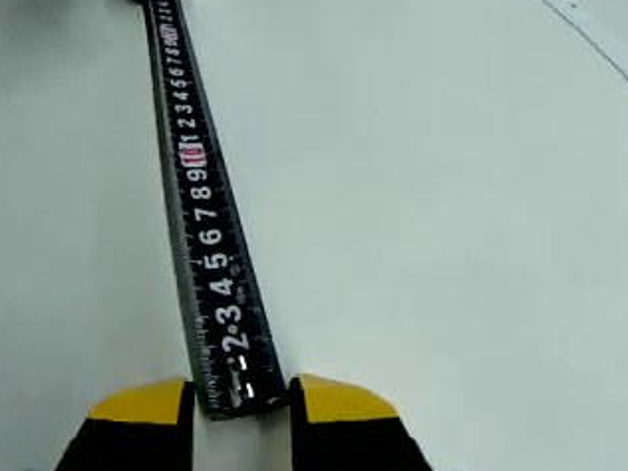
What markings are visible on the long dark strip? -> It bears white numerals and fine graduation lines, with some numerals highlighted in pink or red.
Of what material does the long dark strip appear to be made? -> Thin, coated metal
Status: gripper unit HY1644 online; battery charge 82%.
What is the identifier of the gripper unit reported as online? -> HY1644
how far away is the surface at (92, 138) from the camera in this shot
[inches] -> 7.0 inches
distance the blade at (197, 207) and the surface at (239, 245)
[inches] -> 0.9 inches
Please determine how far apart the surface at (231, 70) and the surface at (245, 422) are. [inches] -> 6.8 inches
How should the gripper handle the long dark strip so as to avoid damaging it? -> Grip gently without creasing it
